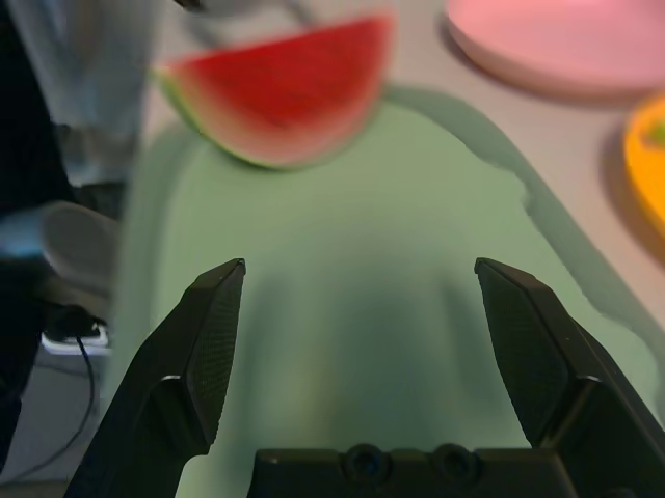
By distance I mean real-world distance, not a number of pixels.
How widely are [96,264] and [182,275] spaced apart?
22.2 centimetres

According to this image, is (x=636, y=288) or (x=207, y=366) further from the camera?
(x=636, y=288)

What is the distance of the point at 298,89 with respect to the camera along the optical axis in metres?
0.209

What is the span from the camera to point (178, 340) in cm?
8.7

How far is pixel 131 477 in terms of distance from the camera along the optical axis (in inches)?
2.62

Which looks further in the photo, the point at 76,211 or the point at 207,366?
the point at 76,211

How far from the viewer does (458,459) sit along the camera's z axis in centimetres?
6.3

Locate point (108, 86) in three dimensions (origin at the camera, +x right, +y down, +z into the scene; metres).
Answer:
(-0.568, -0.423, 1.057)

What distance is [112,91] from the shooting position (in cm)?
107.0

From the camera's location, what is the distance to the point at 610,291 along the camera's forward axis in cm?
17.4

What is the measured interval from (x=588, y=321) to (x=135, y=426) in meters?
0.169

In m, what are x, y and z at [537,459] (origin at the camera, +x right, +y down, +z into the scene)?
(0.032, 0.032, 0.062)

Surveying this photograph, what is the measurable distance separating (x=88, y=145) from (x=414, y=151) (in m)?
1.187

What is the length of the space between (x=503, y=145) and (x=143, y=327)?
0.213 m

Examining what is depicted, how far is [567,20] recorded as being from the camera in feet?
1.015

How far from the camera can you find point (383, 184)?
0.221m

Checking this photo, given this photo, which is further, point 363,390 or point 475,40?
point 475,40

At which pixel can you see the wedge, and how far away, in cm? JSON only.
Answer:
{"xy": [282, 93], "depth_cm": 20.6}
